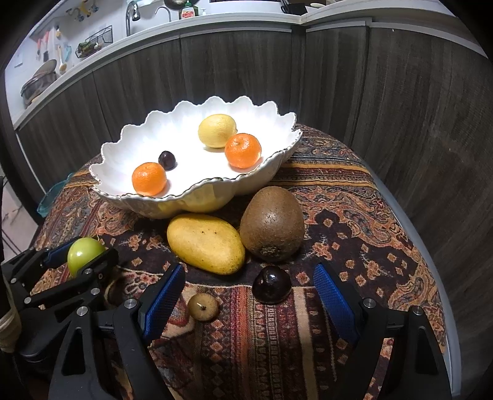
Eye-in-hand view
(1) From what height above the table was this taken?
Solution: 6 inches
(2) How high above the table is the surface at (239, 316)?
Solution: 0 inches
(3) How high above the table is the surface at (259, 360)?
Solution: 0 inches
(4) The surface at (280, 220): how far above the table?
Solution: 2 inches
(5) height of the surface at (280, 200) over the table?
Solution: 2 inches
